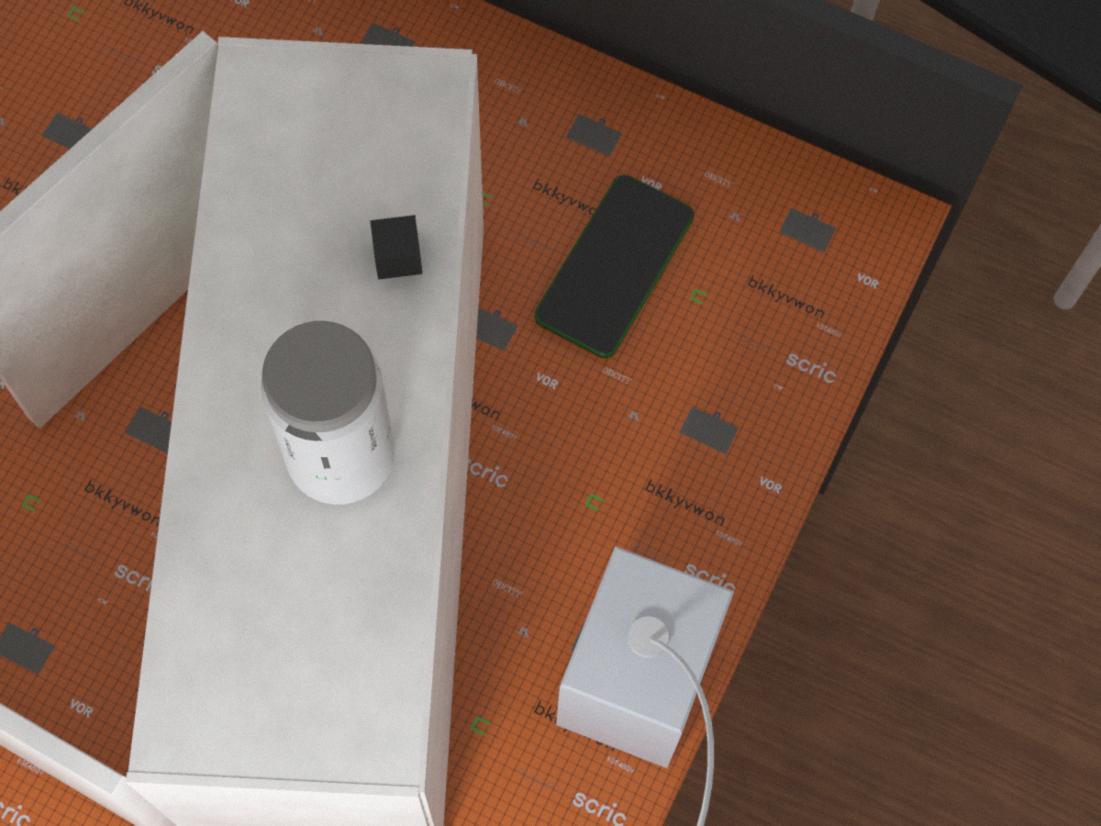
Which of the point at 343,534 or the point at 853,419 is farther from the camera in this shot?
the point at 853,419

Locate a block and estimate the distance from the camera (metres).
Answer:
(396,247), 1.257 metres

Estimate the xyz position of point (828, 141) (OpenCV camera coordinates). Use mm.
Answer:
(239, -233, 1655)

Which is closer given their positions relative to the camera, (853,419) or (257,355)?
(257,355)

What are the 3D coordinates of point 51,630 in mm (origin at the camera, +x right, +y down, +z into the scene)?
(-384, 168, 1482)

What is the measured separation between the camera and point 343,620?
1202 mm

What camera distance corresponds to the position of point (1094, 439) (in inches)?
95.97

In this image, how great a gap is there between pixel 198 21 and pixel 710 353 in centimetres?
53.3

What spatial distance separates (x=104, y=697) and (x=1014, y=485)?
52.31 inches

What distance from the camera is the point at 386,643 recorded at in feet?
3.928

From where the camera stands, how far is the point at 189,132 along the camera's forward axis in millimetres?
1400

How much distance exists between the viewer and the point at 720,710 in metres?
2.311

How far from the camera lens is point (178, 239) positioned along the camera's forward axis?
1503mm

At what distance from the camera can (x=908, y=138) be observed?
1.590 m

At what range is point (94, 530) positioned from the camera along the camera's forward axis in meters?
1.510

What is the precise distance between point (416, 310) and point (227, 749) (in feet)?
1.018

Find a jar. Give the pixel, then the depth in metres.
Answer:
(328,411), 1.093 metres

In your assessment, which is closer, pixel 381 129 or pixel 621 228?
pixel 381 129

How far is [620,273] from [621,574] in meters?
0.323
